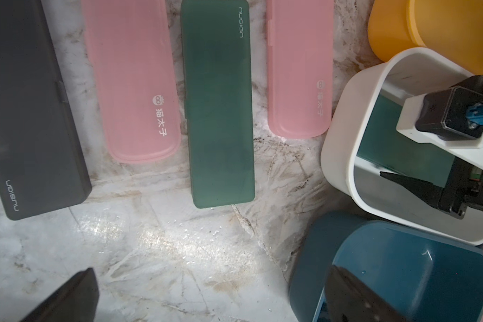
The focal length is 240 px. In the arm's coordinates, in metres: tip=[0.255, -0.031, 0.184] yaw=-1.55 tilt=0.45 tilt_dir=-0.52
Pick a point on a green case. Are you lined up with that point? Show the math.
Green case: at (217, 102)
Where the gripper would land: (174, 180)
Error right in the picture ≈ 0.042 m
Error up in the picture ≈ 0.079 m
Picture right, in the arm's axes = (cos(yaw), sin(yaw)) = (cos(-1.55), sin(-1.55)) = (0.021, -1.000)
Picture up, in the arm's axes = (-sin(yaw), cos(yaw)) = (1.000, 0.021)
Move = error right × picture right + error up × picture up = 0.042 × (0.021, -1.000) + 0.079 × (1.000, 0.021) = (0.080, -0.040) m
Goal = tip + move = (0.255, -0.031) + (0.080, -0.040) = (0.335, -0.071) m
Length of the move = √(0.080² + (-0.040)²) = 0.089 m
Lined up (within 0.02 m)? 0.089 ≥ 0.02, so no
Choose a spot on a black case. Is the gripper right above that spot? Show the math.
Black case: at (8, 87)
Where the gripper would land: (174, 180)
Error right in the picture ≈ -0.138 m
Error up in the picture ≈ 0.089 m
Picture right, in the arm's axes = (cos(yaw), sin(yaw)) = (cos(-1.55), sin(-1.55)) = (0.021, -1.000)
Picture up, in the arm's axes = (-sin(yaw), cos(yaw)) = (1.000, 0.021)
Move = error right × picture right + error up × picture up = -0.138 × (0.021, -1.000) + 0.089 × (1.000, 0.021) = (0.086, 0.140) m
Goal = tip + move = (0.255, -0.031) + (0.086, 0.140) = (0.341, 0.109) m
Length of the move = √(0.086² + 0.140²) = 0.164 m
Lined up (within 0.02 m)? 0.164 ≥ 0.02, so no
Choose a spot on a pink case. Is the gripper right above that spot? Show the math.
Pink case: at (126, 44)
Where the gripper would land: (174, 180)
Error right in the picture ≈ -0.043 m
Error up in the picture ≈ 0.129 m
Picture right, in the arm's axes = (cos(yaw), sin(yaw)) = (cos(-1.55), sin(-1.55)) = (0.021, -1.000)
Picture up, in the arm's axes = (-sin(yaw), cos(yaw)) = (1.000, 0.021)
Move = error right × picture right + error up × picture up = -0.043 × (0.021, -1.000) + 0.129 × (1.000, 0.021) = (0.128, 0.046) m
Goal = tip + move = (0.255, -0.031) + (0.128, 0.046) = (0.383, 0.015) m
Length of the move = √(0.128² + 0.046²) = 0.136 m
Lined up (within 0.02 m)? 0.136 ≥ 0.02, so no
